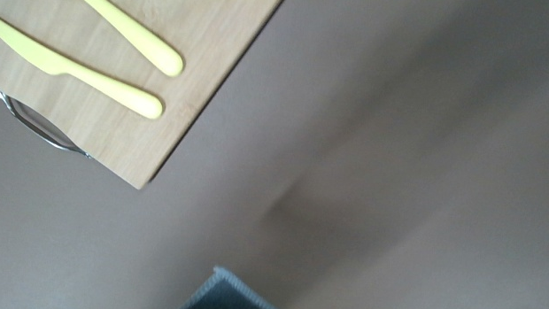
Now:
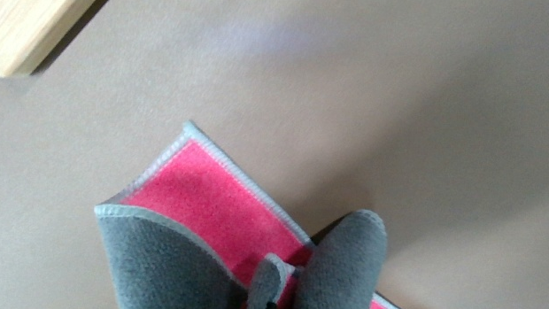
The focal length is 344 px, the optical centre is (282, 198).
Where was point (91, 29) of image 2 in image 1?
[171, 158]
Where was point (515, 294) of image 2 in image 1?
[410, 244]
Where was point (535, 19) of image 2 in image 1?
[367, 116]
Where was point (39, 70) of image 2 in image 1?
[153, 178]
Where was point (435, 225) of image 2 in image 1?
[354, 215]
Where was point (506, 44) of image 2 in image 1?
[358, 129]
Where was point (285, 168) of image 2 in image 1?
[271, 202]
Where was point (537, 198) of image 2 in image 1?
[401, 193]
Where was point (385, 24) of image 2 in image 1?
[300, 131]
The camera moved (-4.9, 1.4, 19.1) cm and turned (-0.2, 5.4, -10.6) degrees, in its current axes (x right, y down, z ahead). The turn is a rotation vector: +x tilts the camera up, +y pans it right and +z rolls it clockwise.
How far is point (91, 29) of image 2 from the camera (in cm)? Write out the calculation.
In image 1: (171, 158)
Lens distortion: small
Without the rotation = (171, 158) rotated by (0.2, -5.4, 10.6) degrees = (144, 132)
Parallax in y = 132 - 29 = 103 px
Pixels from centre = 132 - 198 = -66 px
Depth = (focal length × move down - pixels from centre × move ahead) / parallax = (344 × 1.4 - (-66) × 19.1) / 103 = (481.6 - (-1260.6)) / 103 = 1742.2 / 103 = 16.9 cm
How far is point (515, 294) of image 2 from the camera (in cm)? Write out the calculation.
In image 1: (410, 244)
Lens distortion: small
Without the rotation = (410, 244) rotated by (0.2, -5.4, 10.6) degrees = (364, 261)
Parallax in x = 364 - 515 = -151 px
Pixels from centre = 364 - 282 = 82 px
Depth = (focal length × move right - pixels from centre × move ahead) / parallax = (344 × (-4.9) - 82 × 19.1) / (-151) = (-1685.6 - 1566.2) / (-151) = -3251.8 / (-151) = 21.5 cm
